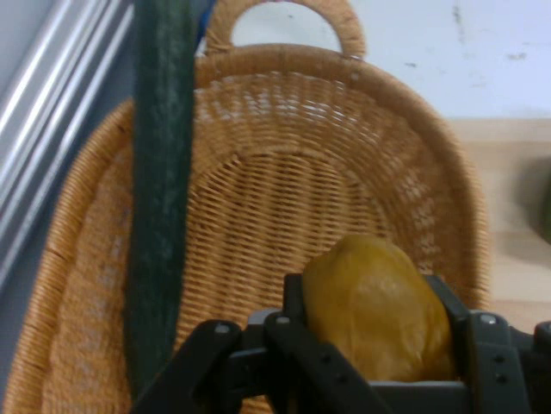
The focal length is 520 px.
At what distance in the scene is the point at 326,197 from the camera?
0.389 meters

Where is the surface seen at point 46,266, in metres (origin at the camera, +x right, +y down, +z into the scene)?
(-0.139, 0.036, 0.318)

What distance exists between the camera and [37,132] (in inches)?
19.28

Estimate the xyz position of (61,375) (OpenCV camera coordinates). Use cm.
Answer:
(-13.1, 10.3, 32.1)

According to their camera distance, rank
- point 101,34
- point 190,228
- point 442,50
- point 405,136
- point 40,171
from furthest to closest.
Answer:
point 101,34 → point 40,171 → point 442,50 → point 190,228 → point 405,136

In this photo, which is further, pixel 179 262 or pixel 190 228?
pixel 190 228

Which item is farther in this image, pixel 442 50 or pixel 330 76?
pixel 442 50

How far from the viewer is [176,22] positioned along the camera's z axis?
316mm

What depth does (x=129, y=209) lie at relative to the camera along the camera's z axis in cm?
36.7

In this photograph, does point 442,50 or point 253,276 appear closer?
point 253,276

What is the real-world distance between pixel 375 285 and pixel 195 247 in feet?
0.845

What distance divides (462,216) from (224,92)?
0.608ft

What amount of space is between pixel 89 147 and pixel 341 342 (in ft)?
0.854

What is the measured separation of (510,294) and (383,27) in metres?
0.243

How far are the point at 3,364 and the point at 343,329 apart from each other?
0.417 m

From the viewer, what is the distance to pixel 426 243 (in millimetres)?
348

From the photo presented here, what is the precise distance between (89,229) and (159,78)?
0.369 ft

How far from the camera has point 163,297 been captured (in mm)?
316

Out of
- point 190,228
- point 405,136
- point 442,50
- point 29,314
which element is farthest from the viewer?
point 442,50

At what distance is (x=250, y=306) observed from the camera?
1.203 feet

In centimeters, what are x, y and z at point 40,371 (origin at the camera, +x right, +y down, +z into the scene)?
(-13.9, 9.7, 31.0)

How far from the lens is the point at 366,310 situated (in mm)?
140

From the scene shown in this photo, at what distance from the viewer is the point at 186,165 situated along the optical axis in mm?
322
